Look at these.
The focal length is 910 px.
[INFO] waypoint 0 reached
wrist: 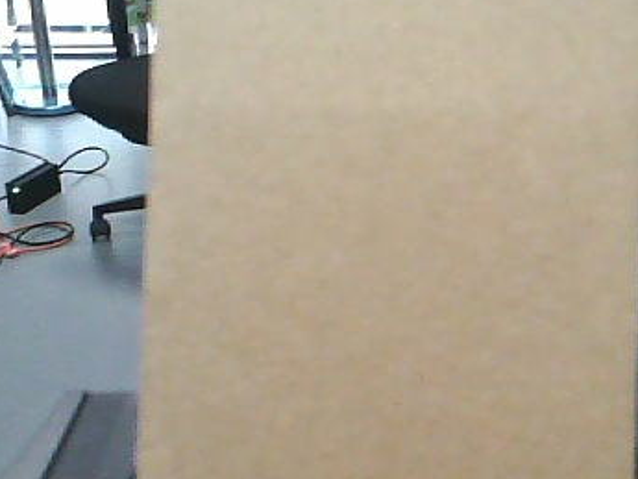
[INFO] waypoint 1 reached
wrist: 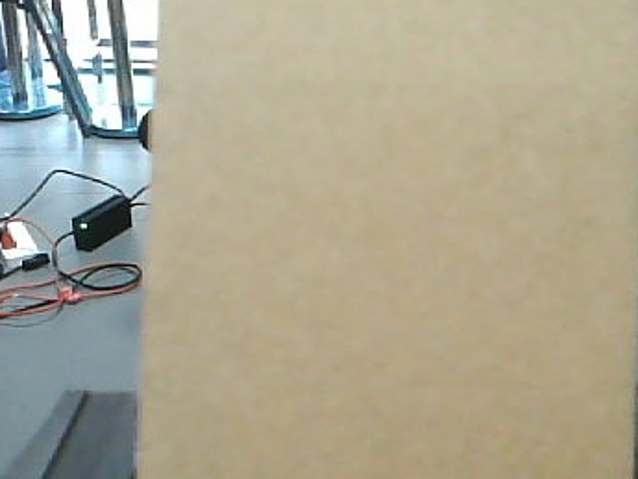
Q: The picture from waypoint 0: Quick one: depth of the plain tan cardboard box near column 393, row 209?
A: 8.3 cm
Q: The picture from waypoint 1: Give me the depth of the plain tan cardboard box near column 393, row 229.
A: 8.4 cm
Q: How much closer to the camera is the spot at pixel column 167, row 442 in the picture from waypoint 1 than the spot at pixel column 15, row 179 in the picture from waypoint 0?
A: 245.3 cm
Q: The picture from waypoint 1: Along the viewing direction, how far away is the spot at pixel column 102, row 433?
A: 9.6 cm
